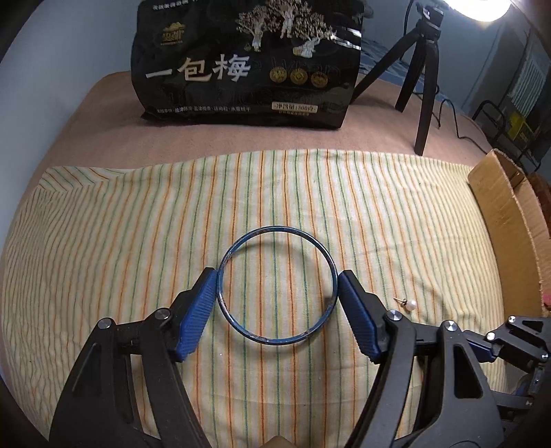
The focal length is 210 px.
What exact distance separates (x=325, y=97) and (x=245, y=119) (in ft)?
0.28

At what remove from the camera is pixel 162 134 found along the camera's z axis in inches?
7.26

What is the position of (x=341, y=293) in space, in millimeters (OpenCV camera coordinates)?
(36, 41, 109)

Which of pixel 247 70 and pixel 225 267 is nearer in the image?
pixel 225 267

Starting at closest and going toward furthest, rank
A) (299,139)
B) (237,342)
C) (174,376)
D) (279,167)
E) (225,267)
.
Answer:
(174,376), (237,342), (225,267), (279,167), (299,139)

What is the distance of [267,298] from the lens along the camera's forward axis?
11.8 centimetres

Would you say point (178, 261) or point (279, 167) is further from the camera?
point (279, 167)

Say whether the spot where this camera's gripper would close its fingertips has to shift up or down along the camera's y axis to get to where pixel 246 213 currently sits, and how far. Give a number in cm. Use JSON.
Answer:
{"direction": "up", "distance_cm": 3.8}

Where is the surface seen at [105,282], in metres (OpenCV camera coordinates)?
(-0.116, 0.043, 0.105)

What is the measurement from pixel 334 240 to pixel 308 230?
0.062ft

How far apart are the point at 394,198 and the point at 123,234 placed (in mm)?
219

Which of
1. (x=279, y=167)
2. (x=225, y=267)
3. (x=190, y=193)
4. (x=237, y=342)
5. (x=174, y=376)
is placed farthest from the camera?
(x=279, y=167)

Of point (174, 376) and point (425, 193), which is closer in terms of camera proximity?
point (174, 376)

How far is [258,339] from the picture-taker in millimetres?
100

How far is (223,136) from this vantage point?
19.0cm

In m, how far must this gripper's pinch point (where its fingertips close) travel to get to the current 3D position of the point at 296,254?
0.02

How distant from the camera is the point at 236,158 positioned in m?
0.17

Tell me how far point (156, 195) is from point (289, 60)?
16.8 centimetres

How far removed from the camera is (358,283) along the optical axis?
10.0cm

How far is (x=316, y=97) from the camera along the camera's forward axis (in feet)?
0.60

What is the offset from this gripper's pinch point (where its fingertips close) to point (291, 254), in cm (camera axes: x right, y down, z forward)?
(1.0, -1.2, 0.3)

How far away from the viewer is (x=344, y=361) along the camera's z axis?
0.10m

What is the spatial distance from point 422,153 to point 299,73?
0.18 m

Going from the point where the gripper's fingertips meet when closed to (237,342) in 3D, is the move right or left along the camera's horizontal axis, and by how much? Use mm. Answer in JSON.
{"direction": "left", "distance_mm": 21}

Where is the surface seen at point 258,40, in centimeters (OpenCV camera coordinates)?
(-1.7, -16.8, 14.9)

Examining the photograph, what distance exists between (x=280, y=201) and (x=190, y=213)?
65 millimetres

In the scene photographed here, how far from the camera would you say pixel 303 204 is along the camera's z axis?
153mm
